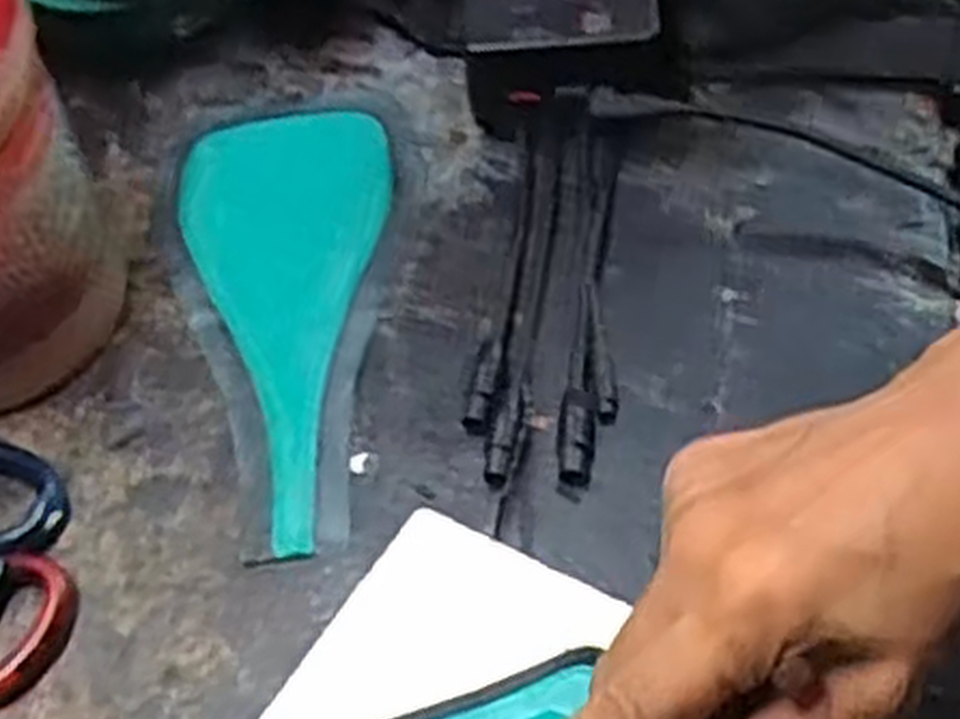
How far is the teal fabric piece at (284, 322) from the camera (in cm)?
46.9
